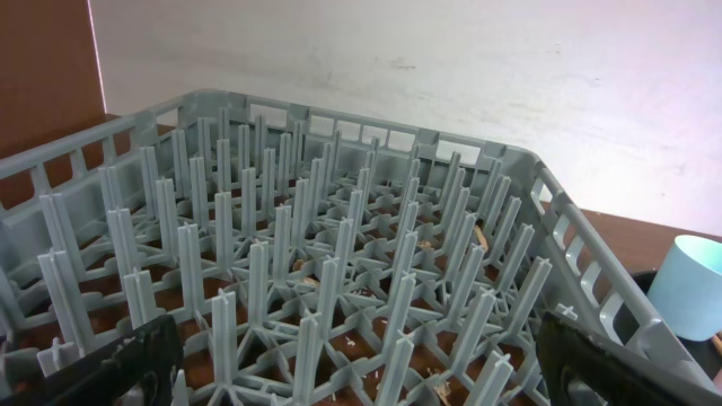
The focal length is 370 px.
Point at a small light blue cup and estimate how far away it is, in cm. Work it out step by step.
Position in the image: (685, 291)
Endpoints: (684, 236), (684, 337)
Span in pixels = 337 - 236 = 101 px
Real span ~ 10.0 cm
Distance from the camera = focal length * real span / span in pixels = 370 * 10.0 / 101 = 36.6 cm
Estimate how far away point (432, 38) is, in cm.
52.7
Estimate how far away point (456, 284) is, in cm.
30.8
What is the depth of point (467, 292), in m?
0.304
